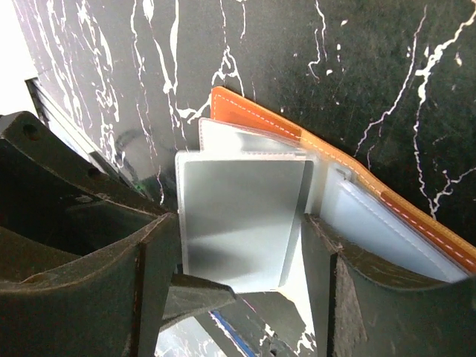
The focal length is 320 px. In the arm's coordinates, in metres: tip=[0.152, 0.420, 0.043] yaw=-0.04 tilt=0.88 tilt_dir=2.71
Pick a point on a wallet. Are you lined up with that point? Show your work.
Wallet: pixel (266, 175)
Going straight down, the gripper lands at: (237, 219)
Error right in the picture ≈ 0.014 m
Error up in the picture ≈ 0.030 m
Picture right, in the arm's axes = (cos(yaw), sin(yaw)) = (cos(-0.04), sin(-0.04)) = (0.999, -0.040)
Picture up, in the arm's axes = (-sin(yaw), cos(yaw)) = (0.040, 0.999)
Move = error right × picture right + error up × picture up = 0.014 × (0.999, -0.040) + 0.030 × (0.040, 0.999) = (0.015, 0.029) m
New position = tip + move = (0.152, 0.420) + (0.015, 0.029) = (0.167, 0.449) m
Distance to move = √(0.015² + 0.029²) = 0.033 m
Lined up (within 0.02 m)? 0.033 ≥ 0.02, so no
